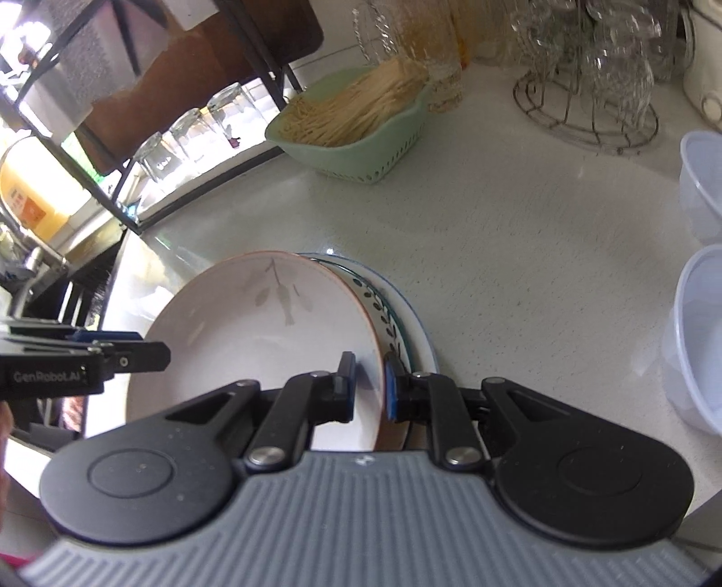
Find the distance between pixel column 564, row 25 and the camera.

18.9 cm

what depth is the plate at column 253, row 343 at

19.7 cm

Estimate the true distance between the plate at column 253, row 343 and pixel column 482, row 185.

21.1 cm

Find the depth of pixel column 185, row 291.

19.6 cm

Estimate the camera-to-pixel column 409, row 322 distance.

17.0 cm

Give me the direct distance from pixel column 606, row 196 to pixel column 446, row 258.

14.7 cm

